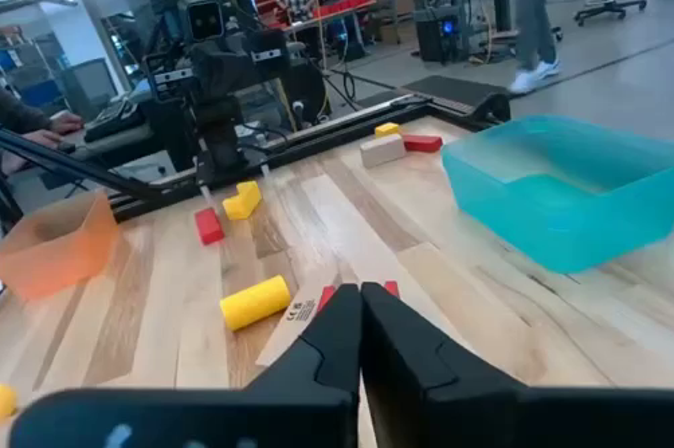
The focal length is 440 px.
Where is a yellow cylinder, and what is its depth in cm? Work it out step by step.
Location: (247, 306)
Edge pixels: (224, 316), (287, 289)
Apparent size = sqrt((287 - 224)**2 + (316 - 289)**2) = 69 px
Physical size ~ 6.0 cm
Depth = focal length * physical size / apparent size = 440 * 6.0 / 69 = 38.3 cm
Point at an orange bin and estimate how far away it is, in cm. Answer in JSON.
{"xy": [53, 251], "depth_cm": 54.4}
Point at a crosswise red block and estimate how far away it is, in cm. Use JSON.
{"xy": [211, 234], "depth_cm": 57.1}
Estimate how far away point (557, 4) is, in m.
4.264
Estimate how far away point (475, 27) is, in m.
3.531
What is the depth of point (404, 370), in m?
0.067
